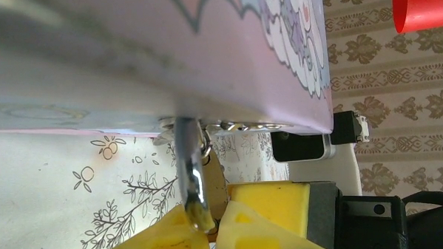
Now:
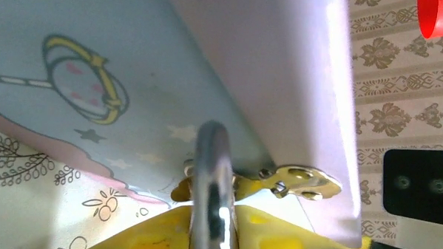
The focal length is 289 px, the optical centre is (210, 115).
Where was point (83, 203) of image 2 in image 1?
[91, 142]
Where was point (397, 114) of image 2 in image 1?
[377, 107]
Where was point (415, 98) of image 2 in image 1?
[394, 92]
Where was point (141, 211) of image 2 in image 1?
[136, 159]
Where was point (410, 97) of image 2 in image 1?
[390, 91]
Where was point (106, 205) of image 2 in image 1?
[109, 147]
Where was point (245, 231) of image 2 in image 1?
moved
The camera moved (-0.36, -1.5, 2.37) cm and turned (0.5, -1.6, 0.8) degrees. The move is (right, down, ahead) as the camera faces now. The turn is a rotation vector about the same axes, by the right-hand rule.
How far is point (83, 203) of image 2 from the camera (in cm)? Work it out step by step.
Match in image 1: (91, 142)
Lens distortion: small
Corrected for the turn = (91, 142) rotated by (-0.5, 1.6, -0.8) degrees = (101, 146)
Shift in y = 146 - 203 = -57 px
Pixels from centre = 146 - 115 = 31 px
Depth = (focal length × move down - pixels from centre × move ahead) / shift = (289 × (-1.5) - 31 × 2.37) / (-57) = (-433.5 - 73.47) / (-57) = -506.97 / (-57) = 8.9 cm
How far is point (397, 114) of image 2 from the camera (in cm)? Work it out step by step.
Match in image 1: (377, 107)
Lens distortion: small
Corrected for the turn = (377, 107) rotated by (-0.5, 1.6, -0.8) degrees = (388, 107)
Shift in x = 388 - 397 = -9 px, too small to triangulate
Estimated depth ≈ 56.6 cm
